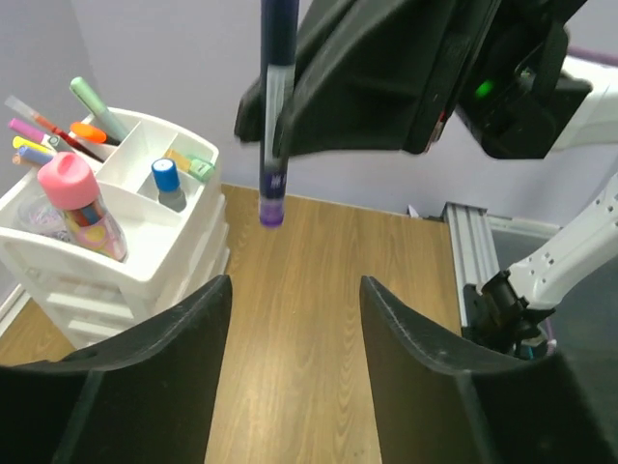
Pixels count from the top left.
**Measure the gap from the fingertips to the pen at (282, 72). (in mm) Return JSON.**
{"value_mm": 79}

